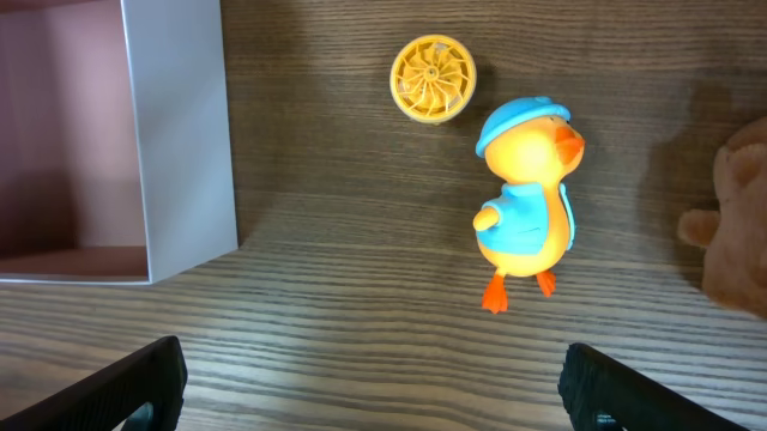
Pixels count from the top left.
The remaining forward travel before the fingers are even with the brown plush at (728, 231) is 0.118 m.
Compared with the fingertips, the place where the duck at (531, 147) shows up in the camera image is higher.
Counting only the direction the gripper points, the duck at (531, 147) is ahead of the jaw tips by 0.132 m.
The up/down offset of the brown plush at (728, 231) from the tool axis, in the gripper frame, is 0.025 m down.
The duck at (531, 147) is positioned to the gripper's right.
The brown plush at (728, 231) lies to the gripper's right.
